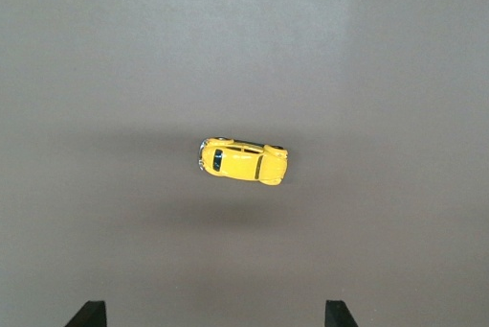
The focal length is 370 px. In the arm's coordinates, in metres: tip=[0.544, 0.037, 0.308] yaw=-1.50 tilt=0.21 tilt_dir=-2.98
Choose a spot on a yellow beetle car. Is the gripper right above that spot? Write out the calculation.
Yellow beetle car: at (240, 159)
Going straight down, the gripper lands at: (226, 149)
Offset right in the picture ≈ 0.016 m
Offset up in the picture ≈ -0.010 m
Picture right, in the arm's axes = (cos(yaw), sin(yaw)) = (cos(-1.50), sin(-1.50)) = (0.071, -0.997)
Picture up, in the arm's axes = (-sin(yaw), cos(yaw)) = (0.997, 0.071)
Move = offset right × picture right + offset up × picture up = 0.016 × (0.071, -0.997) + (-0.010) × (0.997, 0.071) = (-0.009, -0.017) m
Goal = tip + move = (0.544, 0.037) + (-0.009, -0.017) = (0.535, 0.020) m
Length of the move = √((-0.009)² + (-0.017)²) = 0.019 m
Lined up (within 0.02 m)? 0.019 < 0.02, so yes
